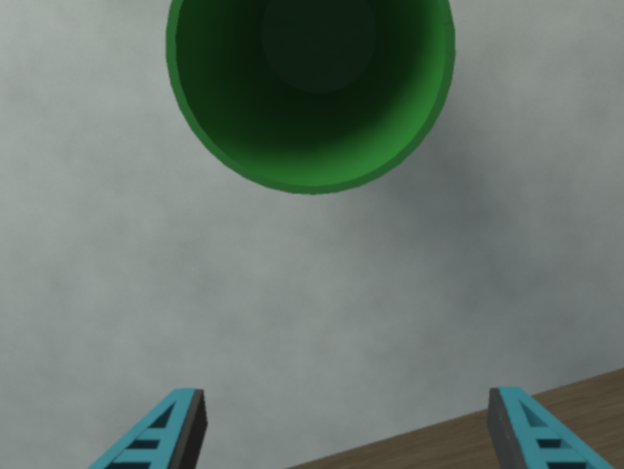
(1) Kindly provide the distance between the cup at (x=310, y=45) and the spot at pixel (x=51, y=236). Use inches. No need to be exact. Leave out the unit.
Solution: 7
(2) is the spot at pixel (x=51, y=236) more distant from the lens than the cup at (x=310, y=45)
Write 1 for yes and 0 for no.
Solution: 1
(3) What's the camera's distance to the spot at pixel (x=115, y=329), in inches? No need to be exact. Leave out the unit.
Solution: 14
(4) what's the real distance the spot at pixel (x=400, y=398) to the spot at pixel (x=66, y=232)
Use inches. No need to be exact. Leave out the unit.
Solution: 8
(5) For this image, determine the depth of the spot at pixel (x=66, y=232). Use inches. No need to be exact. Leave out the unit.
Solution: 13
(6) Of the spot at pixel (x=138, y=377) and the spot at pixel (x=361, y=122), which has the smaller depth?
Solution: spot at pixel (x=361, y=122)
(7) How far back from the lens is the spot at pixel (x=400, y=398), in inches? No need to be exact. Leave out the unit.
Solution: 14
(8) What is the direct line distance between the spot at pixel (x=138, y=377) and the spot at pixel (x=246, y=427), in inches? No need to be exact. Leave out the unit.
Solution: 3
